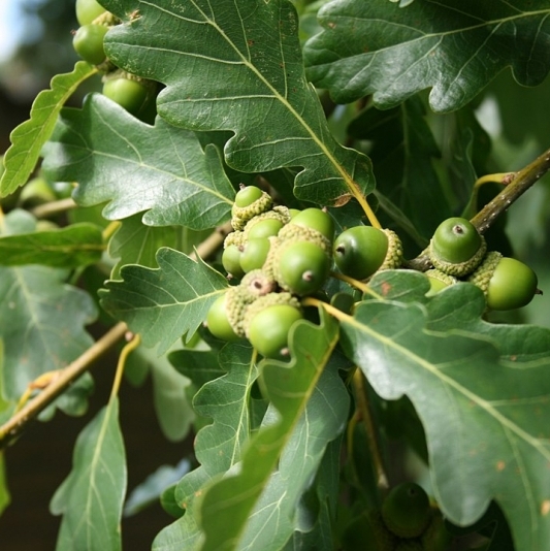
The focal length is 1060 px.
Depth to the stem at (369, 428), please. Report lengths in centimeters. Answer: About 41.0 cm
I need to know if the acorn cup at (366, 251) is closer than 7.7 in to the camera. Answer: No
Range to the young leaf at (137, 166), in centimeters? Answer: About 36.2 cm
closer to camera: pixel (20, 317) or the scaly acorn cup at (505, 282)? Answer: The scaly acorn cup at (505, 282)
